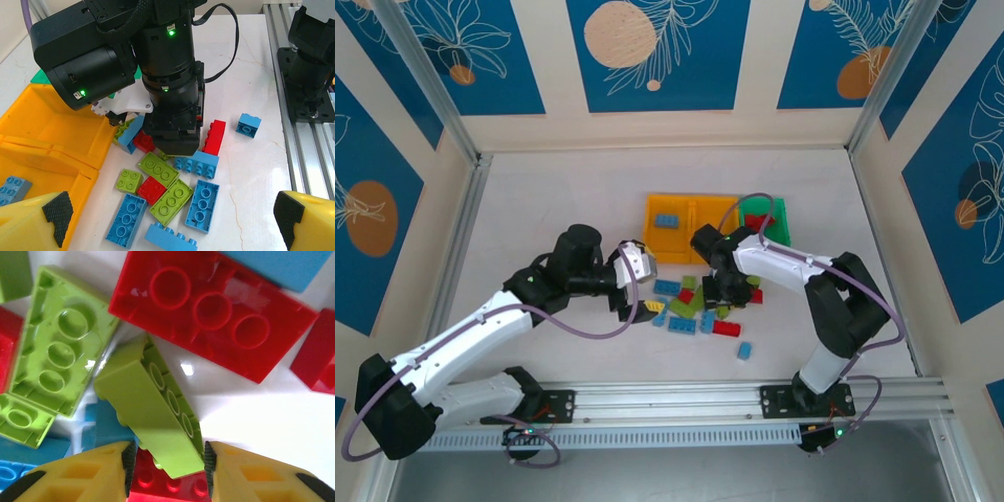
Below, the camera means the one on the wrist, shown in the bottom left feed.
Query: What's the approach-axis offset to the small red brick at (167, 484) from the fingertips? Answer in a sentence.
Result: The forward distance from the fingertips along the approach axis to the small red brick at (167, 484) is 0.7 cm.
Query: hmm, the large red brick at (215, 318)... left of my hand or right? Answer in a sentence.
Result: With the gripper as reference, the large red brick at (215, 318) sits to the right.
Query: Am I supposed to move up or down in my camera frame to point at the large red brick at (215, 318)? Answer in a sentence.
Result: For the fingers to point right at the large red brick at (215, 318), the wrist-cam view says move up.
